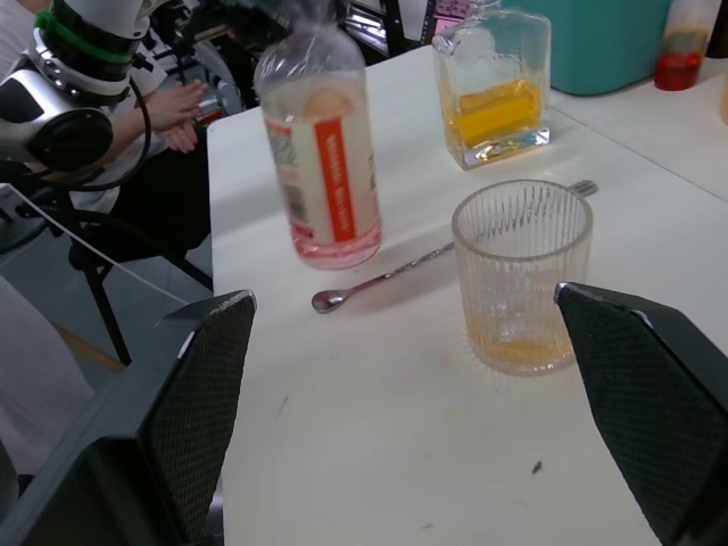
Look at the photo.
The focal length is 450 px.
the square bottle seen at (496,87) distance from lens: 400mm
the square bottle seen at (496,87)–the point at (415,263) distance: 182mm
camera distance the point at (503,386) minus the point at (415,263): -92mm
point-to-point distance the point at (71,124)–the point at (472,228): 307mm
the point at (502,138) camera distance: 430mm
